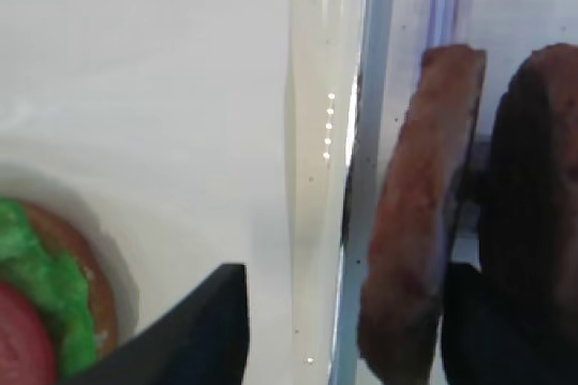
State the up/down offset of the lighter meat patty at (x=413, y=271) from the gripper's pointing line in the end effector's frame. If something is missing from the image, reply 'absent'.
0.016 metres up
